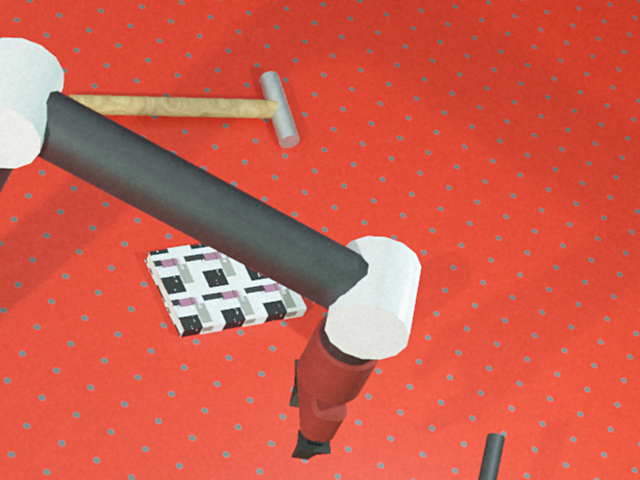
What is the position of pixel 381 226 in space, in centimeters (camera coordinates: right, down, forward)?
(8.0, -1.8, 264.9)

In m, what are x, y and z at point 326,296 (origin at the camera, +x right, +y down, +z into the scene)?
(0.006, 0.053, 1.913)

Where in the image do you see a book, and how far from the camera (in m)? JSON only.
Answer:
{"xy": [217, 291], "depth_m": 2.463}

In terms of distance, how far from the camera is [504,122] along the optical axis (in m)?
2.855

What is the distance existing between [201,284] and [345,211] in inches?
10.59

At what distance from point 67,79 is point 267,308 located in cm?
41.3

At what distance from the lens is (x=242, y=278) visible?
249.0cm

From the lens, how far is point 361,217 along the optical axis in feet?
8.681

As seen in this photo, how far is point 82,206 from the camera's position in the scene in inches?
98.06

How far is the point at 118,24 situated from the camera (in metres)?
2.703

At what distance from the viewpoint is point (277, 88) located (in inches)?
106.21

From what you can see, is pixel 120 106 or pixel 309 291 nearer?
pixel 309 291

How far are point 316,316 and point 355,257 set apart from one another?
60.0 cm

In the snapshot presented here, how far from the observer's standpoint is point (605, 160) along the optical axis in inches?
113.45

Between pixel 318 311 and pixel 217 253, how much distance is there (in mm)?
145

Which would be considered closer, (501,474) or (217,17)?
(501,474)

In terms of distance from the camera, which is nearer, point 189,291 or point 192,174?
point 192,174

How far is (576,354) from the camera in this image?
8.638ft
